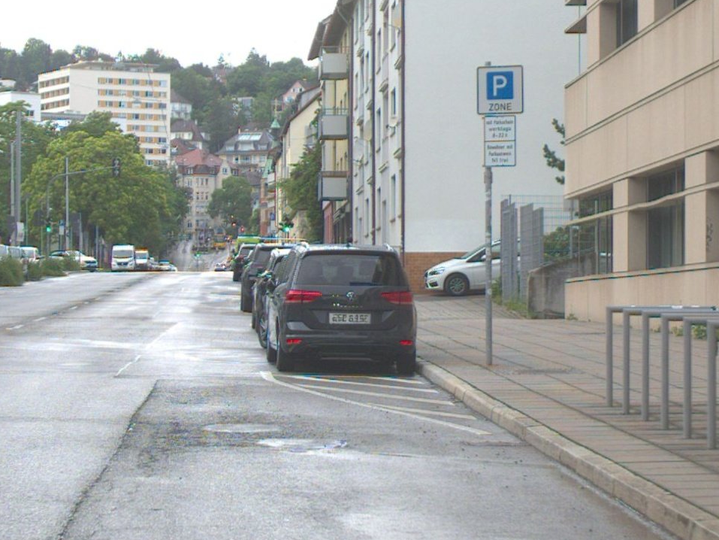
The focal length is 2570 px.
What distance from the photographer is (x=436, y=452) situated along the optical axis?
772 inches

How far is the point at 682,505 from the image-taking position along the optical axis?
47.6 feet

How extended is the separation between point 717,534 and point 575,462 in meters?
5.69

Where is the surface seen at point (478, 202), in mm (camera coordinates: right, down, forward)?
(3529, -1985, 76877)

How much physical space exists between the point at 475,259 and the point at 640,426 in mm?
54310

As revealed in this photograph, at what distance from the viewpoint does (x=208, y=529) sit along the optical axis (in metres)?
13.9

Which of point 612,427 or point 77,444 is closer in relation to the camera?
point 77,444

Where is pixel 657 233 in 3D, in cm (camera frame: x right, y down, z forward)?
(547, -67, 4749)

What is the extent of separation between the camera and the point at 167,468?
17.5 metres

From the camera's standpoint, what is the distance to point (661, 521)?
1496cm

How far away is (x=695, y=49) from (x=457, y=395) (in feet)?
54.3

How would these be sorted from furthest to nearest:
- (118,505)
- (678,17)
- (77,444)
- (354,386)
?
(678,17)
(354,386)
(77,444)
(118,505)

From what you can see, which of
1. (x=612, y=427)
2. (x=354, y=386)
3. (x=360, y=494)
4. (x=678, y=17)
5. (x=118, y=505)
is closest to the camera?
(x=118, y=505)

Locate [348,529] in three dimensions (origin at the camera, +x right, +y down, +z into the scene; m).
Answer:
(-0.06, 1.41, 14.06)

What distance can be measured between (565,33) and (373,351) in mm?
45694

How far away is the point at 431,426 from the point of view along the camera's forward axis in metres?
22.4

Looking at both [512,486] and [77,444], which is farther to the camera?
[77,444]

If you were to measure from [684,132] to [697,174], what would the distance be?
926 millimetres

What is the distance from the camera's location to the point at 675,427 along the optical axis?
812 inches

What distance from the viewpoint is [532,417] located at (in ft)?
73.5

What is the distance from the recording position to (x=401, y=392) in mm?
27811

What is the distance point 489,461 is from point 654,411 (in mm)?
3766
